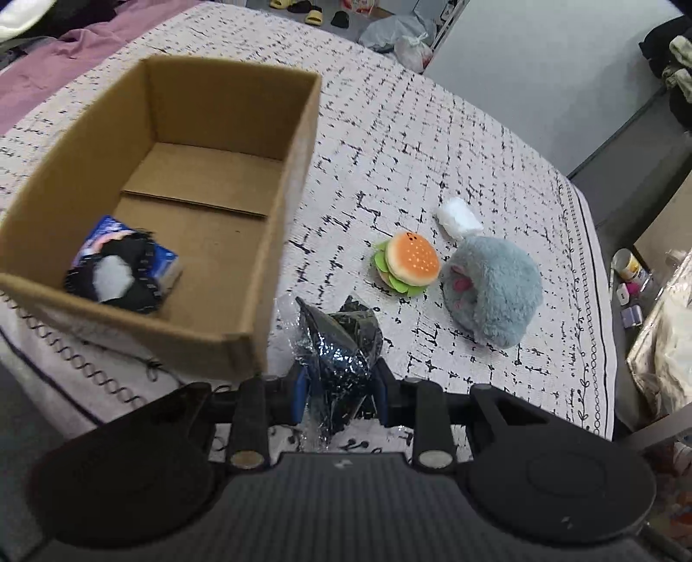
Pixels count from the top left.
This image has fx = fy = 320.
What's the distance to the surface at (123, 179) from the camera position? -> 214 millimetres
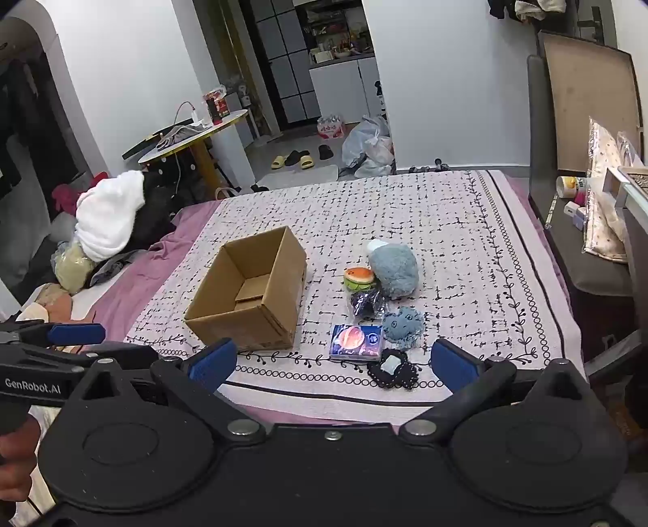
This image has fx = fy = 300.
What's the distance to the surface at (365, 65) from the camera position? -> 2354 millimetres
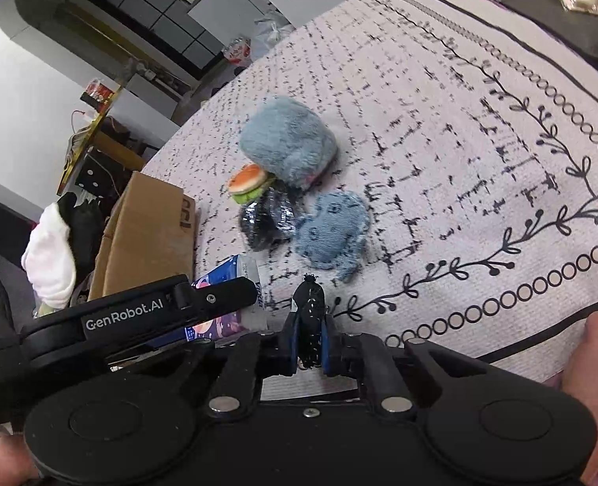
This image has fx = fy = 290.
What's the distance to the surface at (163, 326) from the camera position? -> 104 millimetres
